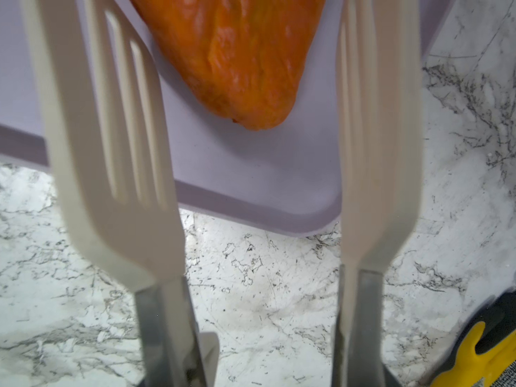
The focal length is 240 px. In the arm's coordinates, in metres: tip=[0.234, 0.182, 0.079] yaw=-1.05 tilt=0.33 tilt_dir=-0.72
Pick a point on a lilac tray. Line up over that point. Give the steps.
Lilac tray: at (259, 178)
Going straight down, the gripper lands at: (242, 247)
Offset right in the picture ≈ 0.011 m
Offset up in the picture ≈ 0.045 m
Picture right, in the arm's axes = (cos(yaw), sin(yaw)) = (cos(-1.05), sin(-1.05)) = (0.498, -0.867)
Picture up, in the arm's axes = (-sin(yaw), cos(yaw)) = (0.867, 0.498)
Move = offset right × picture right + offset up × picture up = 0.011 × (0.498, -0.867) + 0.045 × (0.867, 0.498) = (0.044, 0.013) m
New position = tip + move = (0.234, 0.182) + (0.044, 0.013) = (0.278, 0.195) m
Length of the move = √(0.044² + 0.013²) = 0.046 m
Lined up before the move (within 0.02 m)? 0.046 ≥ 0.02, so no
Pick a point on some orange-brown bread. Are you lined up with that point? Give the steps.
Orange-brown bread: at (236, 46)
Going straight down, the gripper lands at: (242, 247)
Offset right in the picture ≈ -0.007 m
Offset up in the picture ≈ 0.101 m
Picture right, in the arm's axes = (cos(yaw), sin(yaw)) = (cos(-1.05), sin(-1.05)) = (0.498, -0.867)
Picture up, in the arm's axes = (-sin(yaw), cos(yaw)) = (0.867, 0.498)
Move = offset right × picture right + offset up × picture up = -0.007 × (0.498, -0.867) + 0.101 × (0.867, 0.498) = (0.084, 0.056) m
New position = tip + move = (0.234, 0.182) + (0.084, 0.056) = (0.318, 0.238) m
Length of the move = √(0.084² + 0.056²) = 0.101 m
Lined up (within 0.02 m)? 0.101 ≥ 0.02, so no
